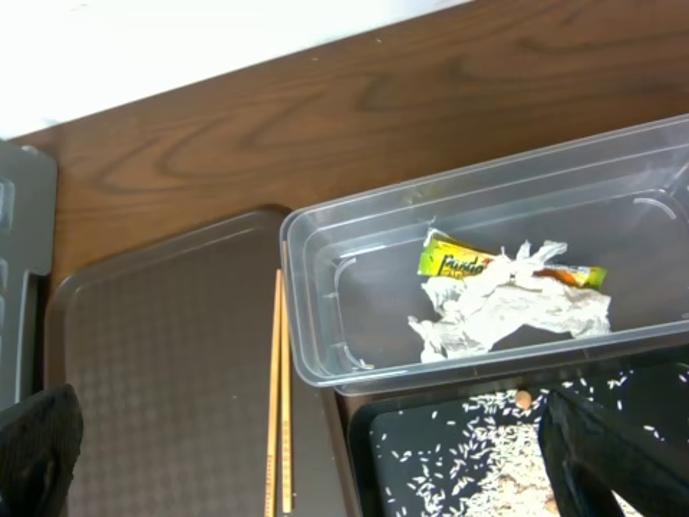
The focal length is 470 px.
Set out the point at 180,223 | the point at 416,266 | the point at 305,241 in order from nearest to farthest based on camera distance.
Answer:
the point at 305,241
the point at 416,266
the point at 180,223

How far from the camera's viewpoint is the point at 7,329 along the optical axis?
1.465 ft

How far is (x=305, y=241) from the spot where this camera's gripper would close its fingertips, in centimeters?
27.9

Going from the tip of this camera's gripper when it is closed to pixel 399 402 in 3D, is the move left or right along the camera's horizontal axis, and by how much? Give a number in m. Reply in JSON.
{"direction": "right", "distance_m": 0.053}

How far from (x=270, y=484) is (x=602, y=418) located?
36.7cm

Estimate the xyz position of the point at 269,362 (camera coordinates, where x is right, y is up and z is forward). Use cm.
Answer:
(-7.0, -9.6, 42.5)

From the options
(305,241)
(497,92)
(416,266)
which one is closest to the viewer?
(305,241)

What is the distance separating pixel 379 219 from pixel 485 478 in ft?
0.72

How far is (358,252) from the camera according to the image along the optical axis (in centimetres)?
43.7

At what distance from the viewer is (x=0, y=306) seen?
446 millimetres

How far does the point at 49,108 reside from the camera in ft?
1.84

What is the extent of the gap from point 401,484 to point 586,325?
188 mm

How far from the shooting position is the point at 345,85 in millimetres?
505

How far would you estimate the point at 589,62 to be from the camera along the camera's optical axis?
452 millimetres

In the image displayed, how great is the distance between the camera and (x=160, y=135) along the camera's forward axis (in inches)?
21.34

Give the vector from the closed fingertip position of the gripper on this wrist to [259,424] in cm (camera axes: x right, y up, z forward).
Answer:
(-6.8, -11.3, 31.5)

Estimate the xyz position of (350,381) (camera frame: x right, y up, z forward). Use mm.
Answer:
(4, -82, 315)

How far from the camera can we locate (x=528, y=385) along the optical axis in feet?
1.24

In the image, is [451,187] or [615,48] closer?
[451,187]

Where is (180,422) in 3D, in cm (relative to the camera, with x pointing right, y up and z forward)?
(-15.5, -15.4, 42.5)

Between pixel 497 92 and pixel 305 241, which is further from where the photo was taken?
pixel 497 92

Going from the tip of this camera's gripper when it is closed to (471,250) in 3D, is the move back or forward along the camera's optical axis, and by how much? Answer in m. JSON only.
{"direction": "forward", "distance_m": 0.291}

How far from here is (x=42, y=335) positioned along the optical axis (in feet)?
1.59

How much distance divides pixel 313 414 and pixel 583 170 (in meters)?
0.30

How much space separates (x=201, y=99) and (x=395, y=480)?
45.7cm

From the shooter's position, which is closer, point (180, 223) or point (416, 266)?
point (416, 266)

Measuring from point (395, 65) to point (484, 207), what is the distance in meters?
0.19
